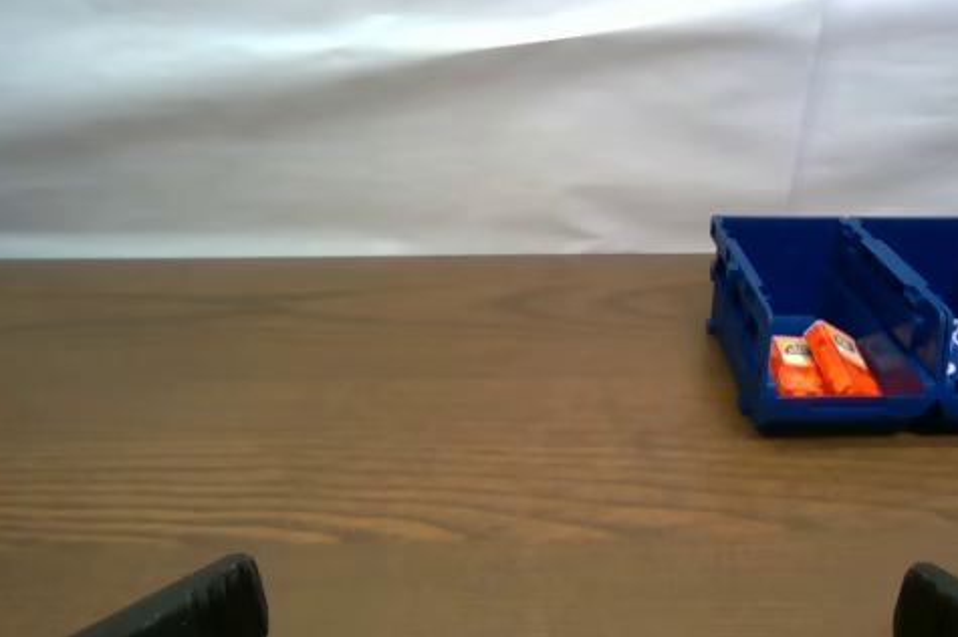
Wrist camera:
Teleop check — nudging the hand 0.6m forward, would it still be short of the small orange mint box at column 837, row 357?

no

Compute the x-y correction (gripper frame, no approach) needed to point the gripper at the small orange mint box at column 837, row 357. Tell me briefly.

It's 0.146m right and 0.101m down in the gripper's frame.

